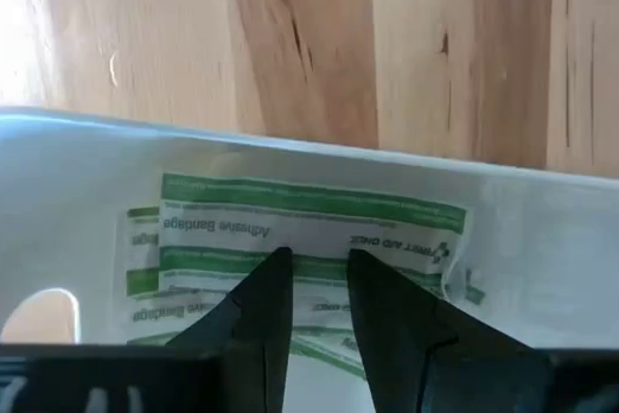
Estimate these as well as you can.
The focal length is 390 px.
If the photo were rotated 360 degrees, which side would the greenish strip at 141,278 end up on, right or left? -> Left
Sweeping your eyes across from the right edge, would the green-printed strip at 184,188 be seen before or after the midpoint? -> After
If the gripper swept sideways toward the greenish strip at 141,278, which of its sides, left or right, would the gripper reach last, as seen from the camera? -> Left
